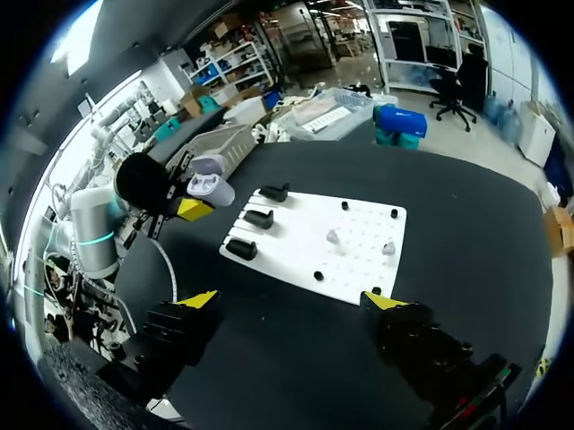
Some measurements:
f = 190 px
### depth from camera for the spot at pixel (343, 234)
27.2 centimetres

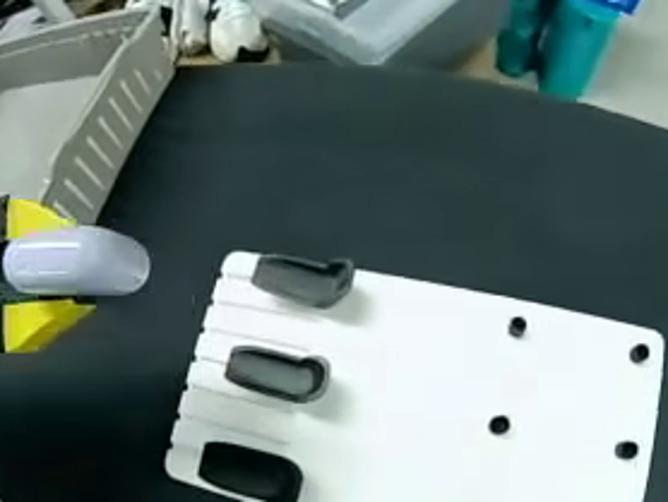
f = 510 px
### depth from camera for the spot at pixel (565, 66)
118.1 centimetres

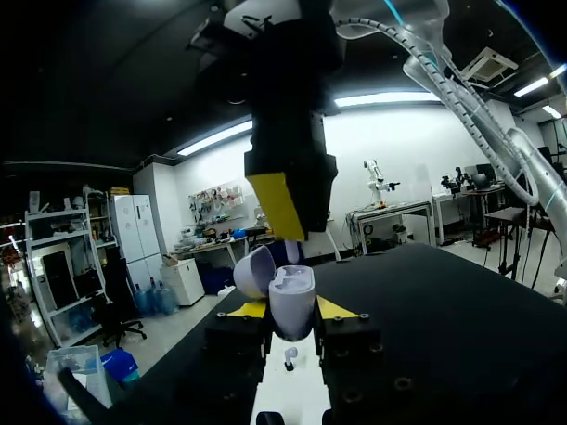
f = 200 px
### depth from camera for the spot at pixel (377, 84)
236.8 centimetres

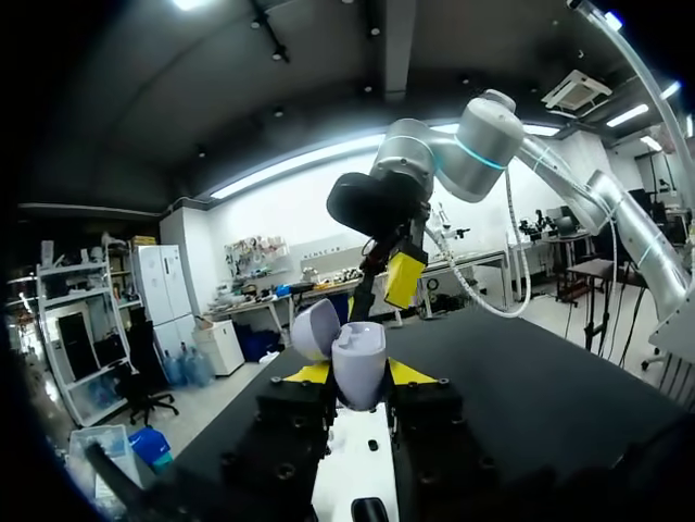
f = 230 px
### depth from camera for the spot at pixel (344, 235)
312.5 centimetres

